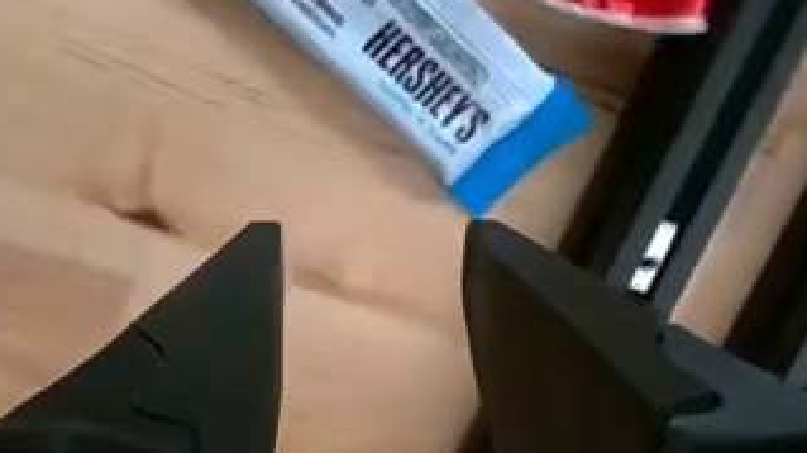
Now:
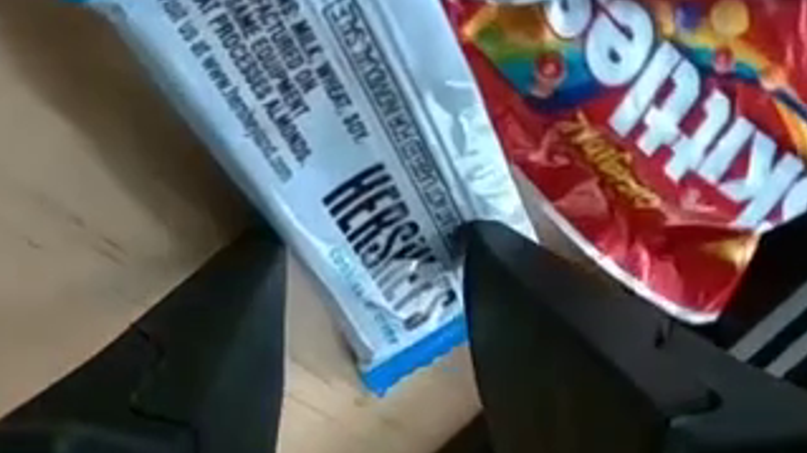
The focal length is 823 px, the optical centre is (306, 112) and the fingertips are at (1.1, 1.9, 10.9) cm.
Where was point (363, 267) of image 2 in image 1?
[407, 92]
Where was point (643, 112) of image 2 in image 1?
out of view
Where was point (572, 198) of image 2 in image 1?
out of view
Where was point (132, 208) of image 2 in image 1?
[259, 67]
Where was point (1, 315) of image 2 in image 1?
[209, 153]
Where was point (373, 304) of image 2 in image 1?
[424, 120]
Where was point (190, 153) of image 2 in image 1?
[279, 24]
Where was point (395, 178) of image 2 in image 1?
[406, 29]
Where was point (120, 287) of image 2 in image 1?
[267, 121]
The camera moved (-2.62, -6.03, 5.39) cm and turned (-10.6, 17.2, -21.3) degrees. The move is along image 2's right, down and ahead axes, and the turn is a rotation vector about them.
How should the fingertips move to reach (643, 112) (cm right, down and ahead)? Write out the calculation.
Same point in image 1: out of view, so can't triangulate
Estimated depth ≈ 10.7 cm
Right of the camera = (x − centre x) × depth ÷ focal length = (643 − 306) × 10.7 ÷ 823 = 4.4 cm
Down from the camera = (y − centre y) × depth ÷ focal length = (112 − 112) × 10.7 ÷ 823 = 0.0 cm
Offset = (right, down, depth) − fingertips = (4.4, 0.0, 10.7) − (1.1, 1.9, 10.9) = (3.3, -1.9, -0.2) cm
Between the fingers? no
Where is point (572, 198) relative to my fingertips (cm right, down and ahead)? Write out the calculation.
Same point in image 1: out of view, so can't triangulate
Estimated depth ≈ 11.2 cm
Right of the camera = (x − centre x) × depth ÷ focal length = (572 − 306) × 11.2 ÷ 823 = 3.6 cm
Down from the camera = (y − centre y) × depth ÷ focal length = (198 − 112) × 11.2 ÷ 823 = 1.2 cm
Offset = (right, down, depth) − fingertips = (3.6, 1.2, 11.2) − (1.1, 1.9, 10.9) = (2.5, -0.7, 0.3) cm
Between the fingers? maybe
